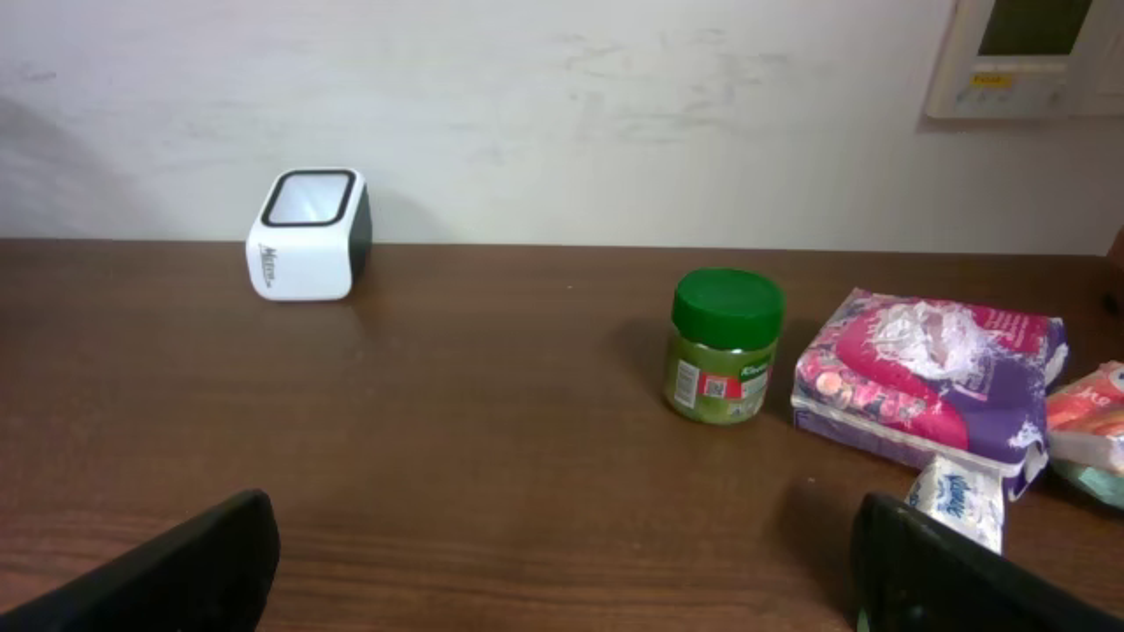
the green-lidded jar at pixel x=727, y=309 est. width (centimeters) = 6.2
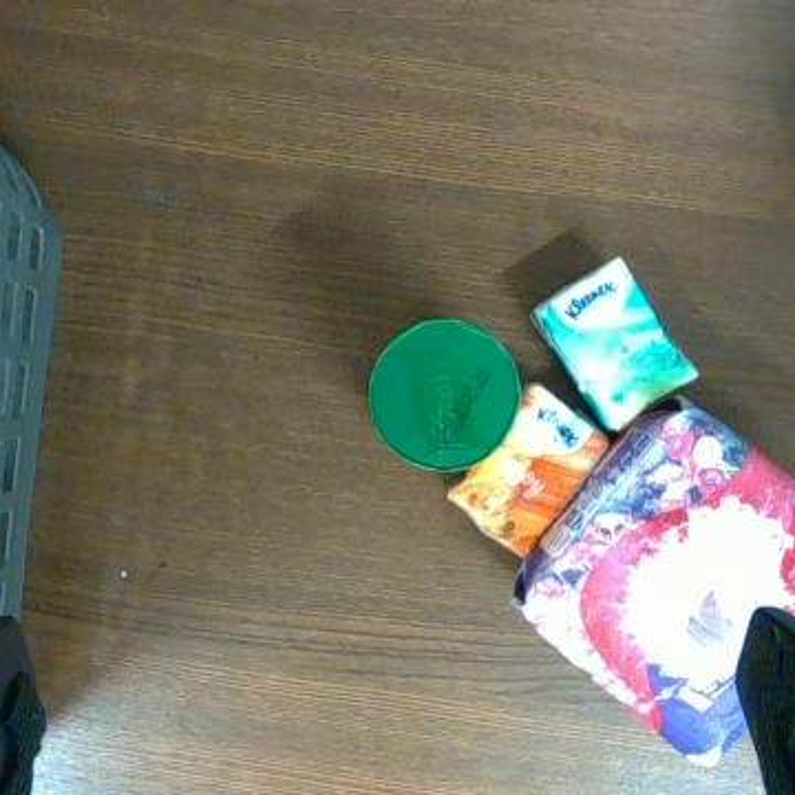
the green lid at pixel x=444, y=383 est. width (centimeters) = 6.5
